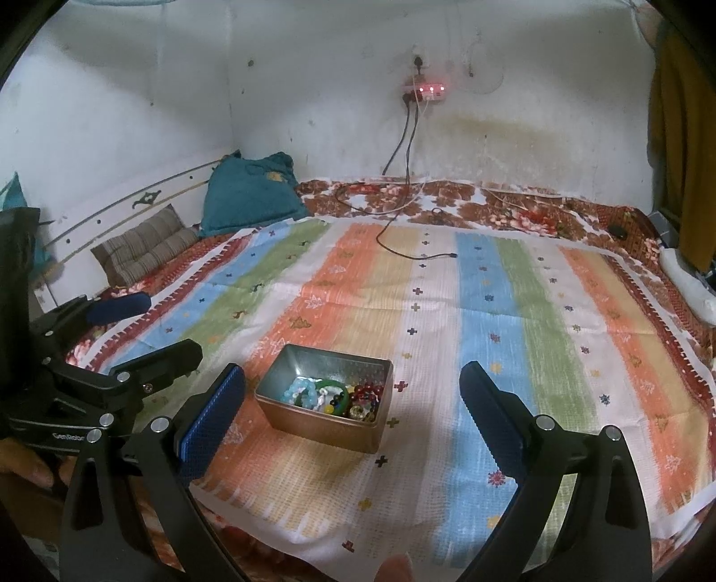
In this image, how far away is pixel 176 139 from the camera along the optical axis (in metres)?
0.86

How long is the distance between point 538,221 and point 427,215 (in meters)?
0.40

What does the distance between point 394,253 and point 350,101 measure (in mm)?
768

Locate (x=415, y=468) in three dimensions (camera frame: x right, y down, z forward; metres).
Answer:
(0.062, 0.188, 0.248)

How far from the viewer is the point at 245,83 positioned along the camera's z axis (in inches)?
39.03

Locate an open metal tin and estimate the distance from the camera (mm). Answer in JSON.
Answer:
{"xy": [313, 428], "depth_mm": 270}

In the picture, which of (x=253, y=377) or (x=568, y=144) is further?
(x=568, y=144)

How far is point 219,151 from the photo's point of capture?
110.4 cm

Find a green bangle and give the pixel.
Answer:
(334, 388)

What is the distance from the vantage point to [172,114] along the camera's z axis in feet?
2.62

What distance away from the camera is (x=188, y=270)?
26.75 inches

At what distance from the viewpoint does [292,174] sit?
1.23m

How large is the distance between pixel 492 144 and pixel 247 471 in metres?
1.20

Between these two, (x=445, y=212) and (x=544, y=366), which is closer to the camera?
(x=544, y=366)

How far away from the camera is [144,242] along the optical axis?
70.7cm

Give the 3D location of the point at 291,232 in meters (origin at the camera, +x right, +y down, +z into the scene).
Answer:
(-0.206, -0.187, 0.825)

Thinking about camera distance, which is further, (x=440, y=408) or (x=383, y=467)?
(x=440, y=408)

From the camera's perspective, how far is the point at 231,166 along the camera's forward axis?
3.546 feet

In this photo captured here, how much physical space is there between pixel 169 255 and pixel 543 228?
124.7cm
